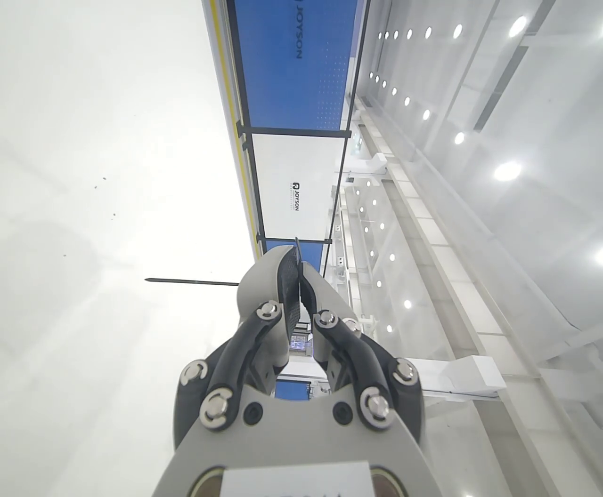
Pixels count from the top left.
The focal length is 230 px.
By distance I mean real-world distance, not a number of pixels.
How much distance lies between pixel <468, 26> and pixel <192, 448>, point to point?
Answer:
234.9 in
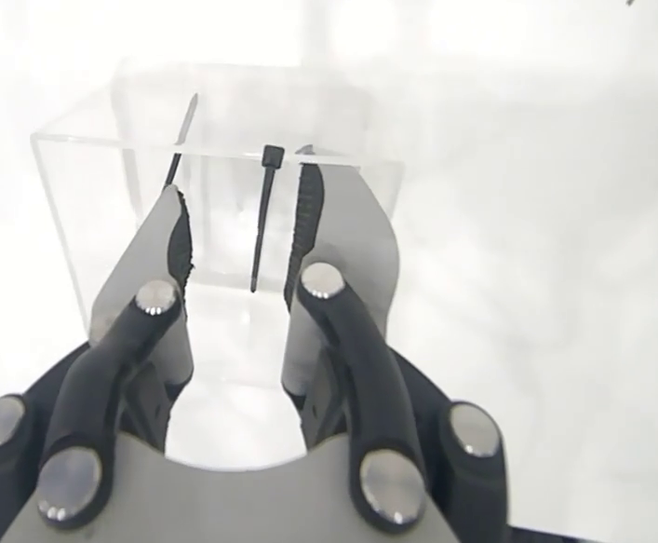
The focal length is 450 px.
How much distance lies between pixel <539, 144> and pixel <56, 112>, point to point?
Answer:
6.3 in
